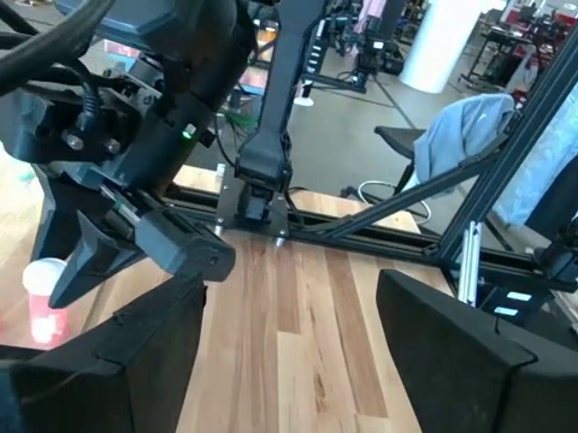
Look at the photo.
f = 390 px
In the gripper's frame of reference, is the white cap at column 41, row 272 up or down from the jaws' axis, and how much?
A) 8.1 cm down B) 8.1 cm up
A
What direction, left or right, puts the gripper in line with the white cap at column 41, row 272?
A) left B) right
A
